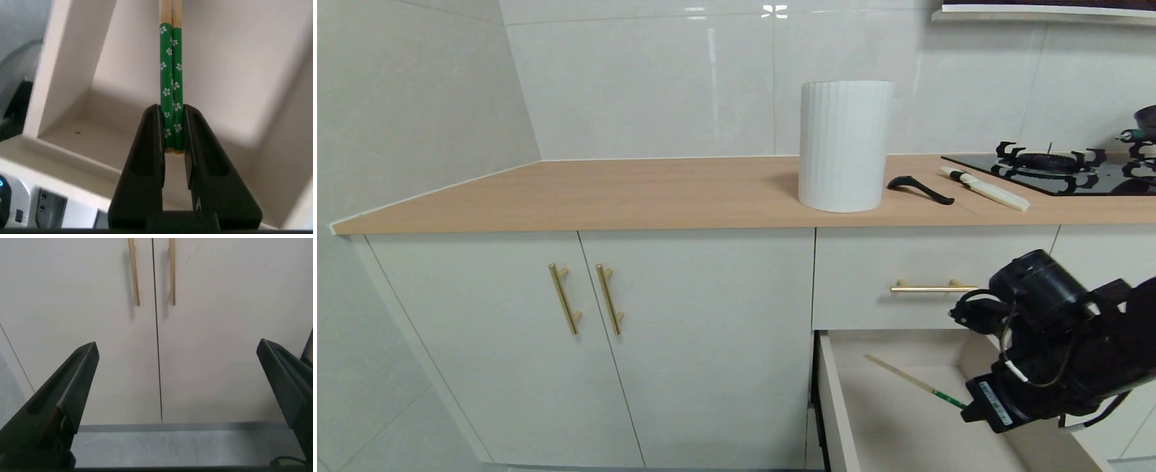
**Question:** What distance is point 240,450 from the camera at? A rough figure will do.
**Answer:** 757mm

**Question:** What distance is the closed cabinet doors at 217,335 from the camera at? A rough figure will do.
**Answer:** 551mm

**Question:** What distance is point 129,256 from the camera at? A rough figure will do.
**Answer:** 449mm

**Question:** What distance is point 255,330 from the camera at? A rough figure will do.
**Answer:** 541mm

